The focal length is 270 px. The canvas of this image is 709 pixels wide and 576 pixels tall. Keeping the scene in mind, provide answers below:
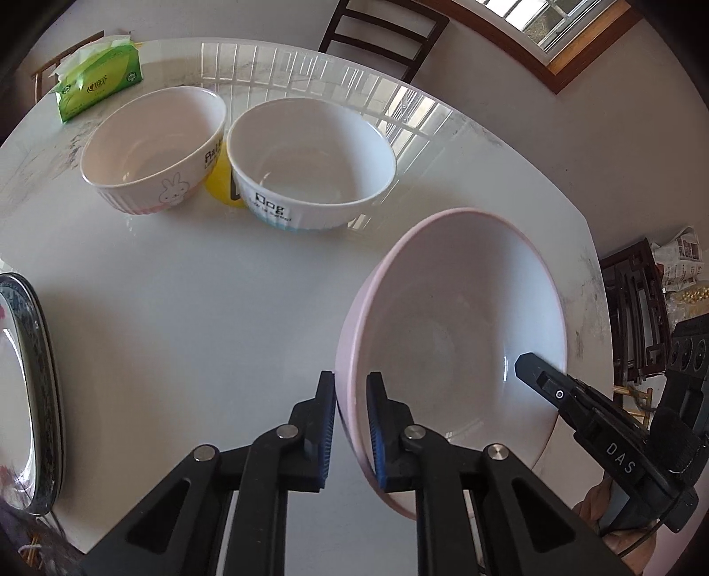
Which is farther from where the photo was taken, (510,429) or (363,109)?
(363,109)

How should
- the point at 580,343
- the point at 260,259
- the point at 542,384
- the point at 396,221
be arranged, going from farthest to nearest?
the point at 580,343 > the point at 396,221 > the point at 260,259 > the point at 542,384

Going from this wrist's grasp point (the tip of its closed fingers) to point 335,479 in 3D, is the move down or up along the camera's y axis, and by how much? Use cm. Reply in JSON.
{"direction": "down", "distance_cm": 8.1}

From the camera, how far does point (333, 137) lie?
0.187 meters

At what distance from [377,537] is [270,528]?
0.559ft

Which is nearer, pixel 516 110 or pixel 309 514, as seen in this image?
pixel 309 514

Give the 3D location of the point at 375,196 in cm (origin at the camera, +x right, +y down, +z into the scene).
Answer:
(1.5, -6.4, 15.0)

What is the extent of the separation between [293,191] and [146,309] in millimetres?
140

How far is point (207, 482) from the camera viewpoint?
0.171ft

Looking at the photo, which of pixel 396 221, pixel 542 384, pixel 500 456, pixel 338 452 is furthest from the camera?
pixel 396 221

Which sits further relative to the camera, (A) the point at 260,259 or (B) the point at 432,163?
(B) the point at 432,163

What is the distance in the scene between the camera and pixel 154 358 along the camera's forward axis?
13.9 centimetres

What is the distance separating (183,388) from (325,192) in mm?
183

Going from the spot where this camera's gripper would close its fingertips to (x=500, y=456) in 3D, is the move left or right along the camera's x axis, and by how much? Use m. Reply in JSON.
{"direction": "right", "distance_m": 0.044}

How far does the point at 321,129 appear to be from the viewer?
0.182 meters

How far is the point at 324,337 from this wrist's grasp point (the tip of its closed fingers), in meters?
0.055

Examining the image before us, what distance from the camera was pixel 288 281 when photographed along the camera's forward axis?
18.4 cm

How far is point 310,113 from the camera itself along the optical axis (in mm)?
171

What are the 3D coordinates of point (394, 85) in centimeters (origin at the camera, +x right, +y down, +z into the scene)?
(7.2, -35.7, 32.8)

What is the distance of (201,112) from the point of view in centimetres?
14.8

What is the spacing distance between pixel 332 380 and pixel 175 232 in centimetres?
15.9

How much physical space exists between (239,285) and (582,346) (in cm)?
45.8

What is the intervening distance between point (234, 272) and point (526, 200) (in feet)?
1.404

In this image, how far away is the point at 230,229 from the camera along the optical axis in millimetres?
180

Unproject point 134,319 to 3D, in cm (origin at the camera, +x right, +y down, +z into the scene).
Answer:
(-14.4, 0.9, 14.0)

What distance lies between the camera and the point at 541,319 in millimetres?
148

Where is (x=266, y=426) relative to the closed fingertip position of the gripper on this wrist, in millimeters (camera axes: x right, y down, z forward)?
(-52, 40, 22)
